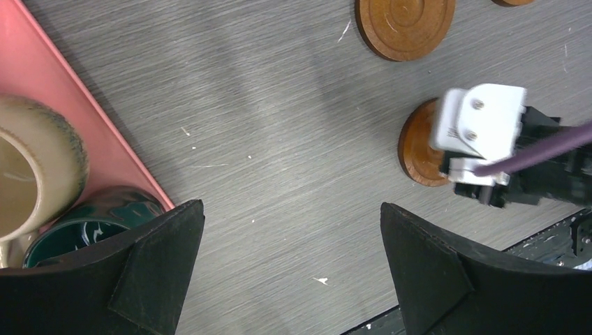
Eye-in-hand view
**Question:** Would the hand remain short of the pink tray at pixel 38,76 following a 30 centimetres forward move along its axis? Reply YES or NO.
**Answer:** NO.

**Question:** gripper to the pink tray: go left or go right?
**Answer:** Left.

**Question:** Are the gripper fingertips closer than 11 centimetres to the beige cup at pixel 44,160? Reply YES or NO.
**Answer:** NO.

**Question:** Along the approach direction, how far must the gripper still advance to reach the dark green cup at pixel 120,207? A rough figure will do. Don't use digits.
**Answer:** Five centimetres.

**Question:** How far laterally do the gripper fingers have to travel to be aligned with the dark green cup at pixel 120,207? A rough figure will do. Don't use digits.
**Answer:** Left by fourteen centimetres.

